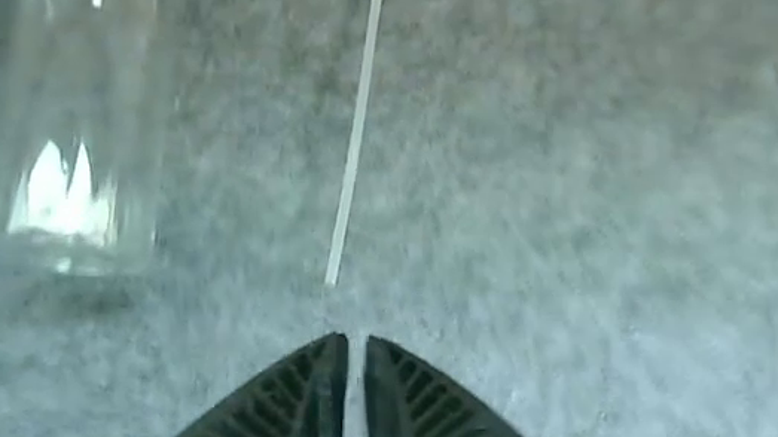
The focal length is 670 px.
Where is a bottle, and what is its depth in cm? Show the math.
Location: (78, 97)
Edge pixels: (6, 67), (164, 84)
Size in the image = √((164 − 6)² + (84 − 67)²) = 159 px
Actual size ≈ 5.0 cm
Depth = focal length × actual size ÷ size in the image = 670 × 5.0 ÷ 159 = 21.1 cm
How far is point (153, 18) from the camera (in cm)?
21.8
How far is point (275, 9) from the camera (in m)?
0.220
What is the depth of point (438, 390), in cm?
11.3
